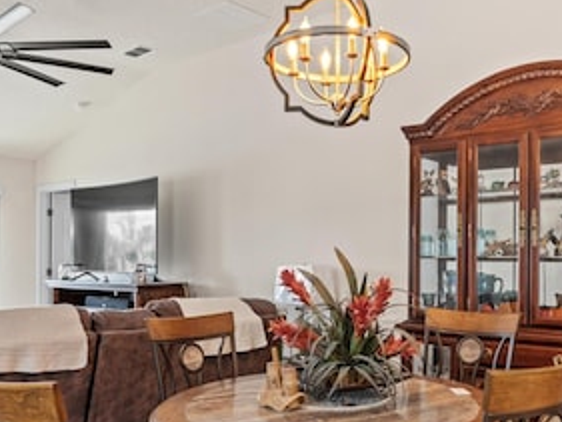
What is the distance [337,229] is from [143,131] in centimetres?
288

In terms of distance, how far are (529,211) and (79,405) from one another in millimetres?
2412

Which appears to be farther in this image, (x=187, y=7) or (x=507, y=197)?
(x=187, y=7)

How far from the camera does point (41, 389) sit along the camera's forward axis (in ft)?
4.27

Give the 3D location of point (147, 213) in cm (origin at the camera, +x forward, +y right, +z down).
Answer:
(629, -127, 5)

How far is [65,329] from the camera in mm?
2960

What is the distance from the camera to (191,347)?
2.71m

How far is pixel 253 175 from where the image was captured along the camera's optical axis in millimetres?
5498

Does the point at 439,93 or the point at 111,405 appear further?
the point at 439,93

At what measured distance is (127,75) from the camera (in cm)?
655

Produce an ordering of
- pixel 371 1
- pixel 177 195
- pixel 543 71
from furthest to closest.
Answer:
pixel 177 195, pixel 371 1, pixel 543 71

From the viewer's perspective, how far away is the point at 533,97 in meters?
3.12

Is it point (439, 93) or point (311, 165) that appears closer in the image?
point (439, 93)

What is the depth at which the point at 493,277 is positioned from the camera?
328 centimetres

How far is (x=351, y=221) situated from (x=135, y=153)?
3.07 meters

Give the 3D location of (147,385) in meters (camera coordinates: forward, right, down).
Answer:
(3.25, -0.68, 0.91)

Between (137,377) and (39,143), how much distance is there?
532 cm

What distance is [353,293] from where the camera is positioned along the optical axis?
2036 mm

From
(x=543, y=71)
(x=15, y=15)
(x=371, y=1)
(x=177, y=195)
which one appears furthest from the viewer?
(x=177, y=195)

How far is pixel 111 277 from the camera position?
6527 mm

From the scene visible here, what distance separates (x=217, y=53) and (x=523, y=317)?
12.7ft

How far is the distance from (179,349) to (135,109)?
437 centimetres

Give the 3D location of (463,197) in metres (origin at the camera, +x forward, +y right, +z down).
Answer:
(3.35, 1.00, -0.07)
